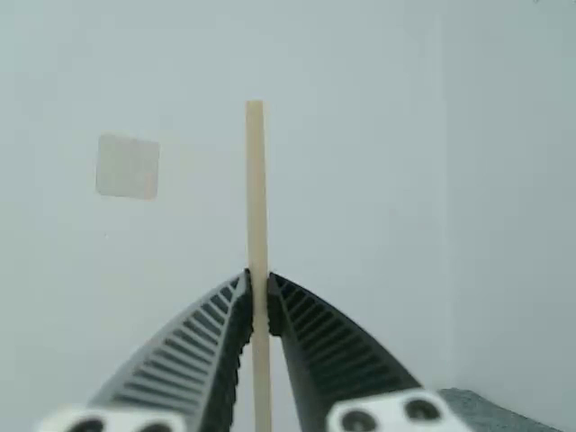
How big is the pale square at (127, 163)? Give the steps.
Actual span ≈ 6.3 cm
Opposite edges: (125, 197), (130, 137)
Span in the image = √((130 − 125)² + (197 − 137)²) = 60 px
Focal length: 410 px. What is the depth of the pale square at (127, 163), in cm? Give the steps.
Distance = focal length × actual span / span in the image = 410 × 6.3 / 60 = 43.0 cm
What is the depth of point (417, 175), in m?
0.654
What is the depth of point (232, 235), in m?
0.473
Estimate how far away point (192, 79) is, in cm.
46.6
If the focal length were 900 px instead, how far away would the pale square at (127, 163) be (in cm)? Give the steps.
Distance = focal length × actual span / span in the image = 900 × 6.3 / 60 = 94.5 cm
